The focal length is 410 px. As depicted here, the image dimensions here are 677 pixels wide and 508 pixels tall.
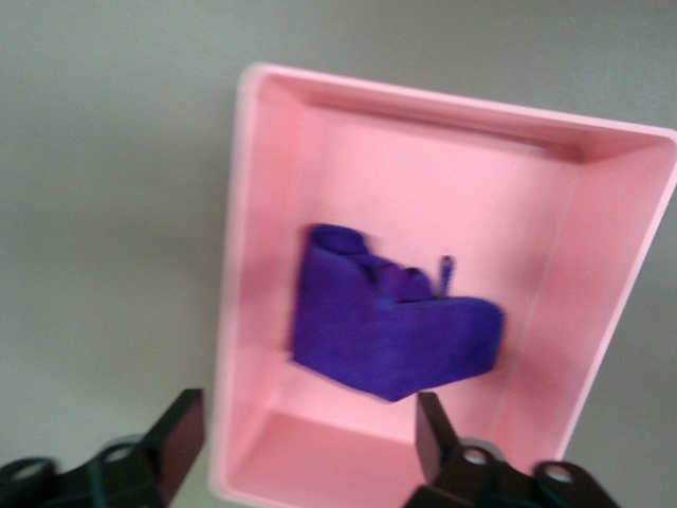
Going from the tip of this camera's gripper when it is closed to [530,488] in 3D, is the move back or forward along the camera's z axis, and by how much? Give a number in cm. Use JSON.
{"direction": "back", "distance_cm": 6.3}

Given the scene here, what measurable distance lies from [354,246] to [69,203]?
0.275 metres

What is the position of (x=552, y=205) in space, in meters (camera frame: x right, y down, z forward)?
(0.168, -0.040, 0.323)

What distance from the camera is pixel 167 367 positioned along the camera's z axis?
424 mm

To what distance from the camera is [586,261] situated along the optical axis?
0.284 meters

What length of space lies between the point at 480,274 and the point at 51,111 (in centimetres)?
40.4

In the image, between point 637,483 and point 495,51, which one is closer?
point 495,51

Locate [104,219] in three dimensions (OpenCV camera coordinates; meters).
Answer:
(-0.224, -0.034, 0.384)

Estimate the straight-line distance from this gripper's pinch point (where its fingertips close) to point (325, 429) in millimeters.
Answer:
266

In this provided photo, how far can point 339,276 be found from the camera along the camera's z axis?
335mm

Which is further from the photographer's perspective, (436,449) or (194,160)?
(194,160)

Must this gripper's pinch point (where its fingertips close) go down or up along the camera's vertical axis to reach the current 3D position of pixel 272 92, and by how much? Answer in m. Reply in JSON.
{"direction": "up", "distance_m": 0.164}

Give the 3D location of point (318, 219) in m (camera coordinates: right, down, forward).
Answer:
(-0.019, -0.031, 0.353)

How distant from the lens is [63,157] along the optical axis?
0.372 m

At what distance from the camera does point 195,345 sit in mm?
411

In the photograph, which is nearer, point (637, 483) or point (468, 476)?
point (468, 476)

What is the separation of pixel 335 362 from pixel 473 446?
0.250 metres

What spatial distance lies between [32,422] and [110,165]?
1.099 feet

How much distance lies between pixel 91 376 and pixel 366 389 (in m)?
0.307

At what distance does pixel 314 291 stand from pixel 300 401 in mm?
131

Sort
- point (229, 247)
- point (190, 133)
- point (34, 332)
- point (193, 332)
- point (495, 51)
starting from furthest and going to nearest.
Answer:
point (34, 332) > point (193, 332) > point (229, 247) > point (190, 133) > point (495, 51)

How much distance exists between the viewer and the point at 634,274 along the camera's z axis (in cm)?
23.6

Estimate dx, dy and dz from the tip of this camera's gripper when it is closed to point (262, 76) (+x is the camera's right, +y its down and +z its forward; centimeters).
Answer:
(-3.4, -16.2, 6.9)

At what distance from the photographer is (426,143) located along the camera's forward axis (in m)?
0.322

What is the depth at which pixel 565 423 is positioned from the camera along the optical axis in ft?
0.891

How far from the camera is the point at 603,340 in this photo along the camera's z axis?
250mm

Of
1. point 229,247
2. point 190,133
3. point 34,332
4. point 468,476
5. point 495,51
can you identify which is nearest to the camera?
point 468,476
